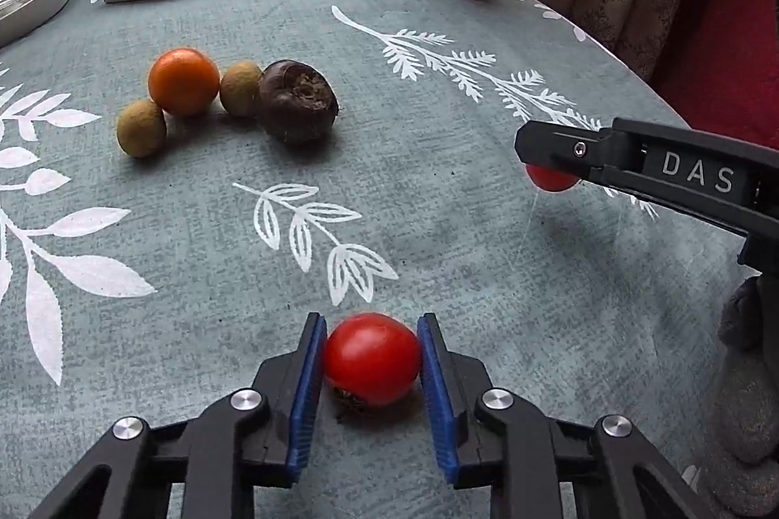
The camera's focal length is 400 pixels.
To make 'the red tomato seen at x=371, y=355 is ___ the camera than the dark wrinkled fruit seen at x=299, y=108' true, which would you put in the blank, closer to or farther from?
=> closer to
Suppose the dark wrinkled fruit seen at x=299, y=108 and the red tomato seen at x=371, y=355 were aligned directly in front of the lens, one behind the other. Which would hide the other, the red tomato seen at x=371, y=355 or the dark wrinkled fruit seen at x=299, y=108?
=> the red tomato
